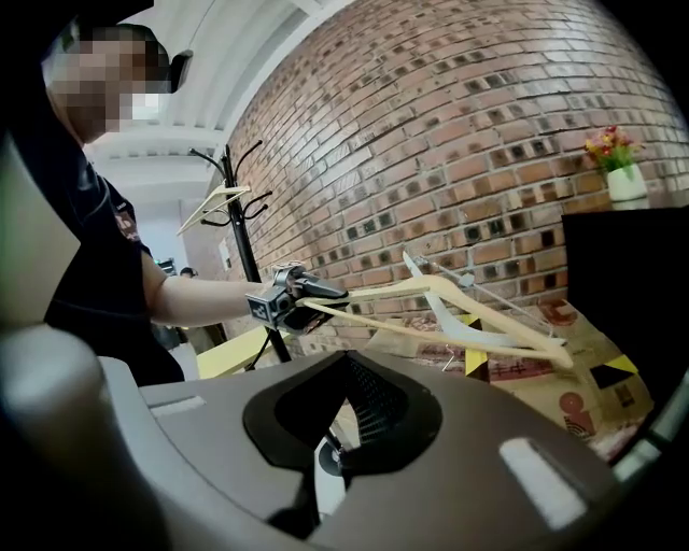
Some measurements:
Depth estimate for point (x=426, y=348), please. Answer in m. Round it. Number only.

0.38

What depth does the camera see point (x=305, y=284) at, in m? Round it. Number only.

0.30

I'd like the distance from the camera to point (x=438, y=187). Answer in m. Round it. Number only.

0.41

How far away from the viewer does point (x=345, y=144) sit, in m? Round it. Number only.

0.52

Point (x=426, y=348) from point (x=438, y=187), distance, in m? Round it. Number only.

0.45

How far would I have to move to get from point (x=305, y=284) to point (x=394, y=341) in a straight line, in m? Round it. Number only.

0.32

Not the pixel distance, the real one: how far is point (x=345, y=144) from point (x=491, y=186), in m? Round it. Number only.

0.51

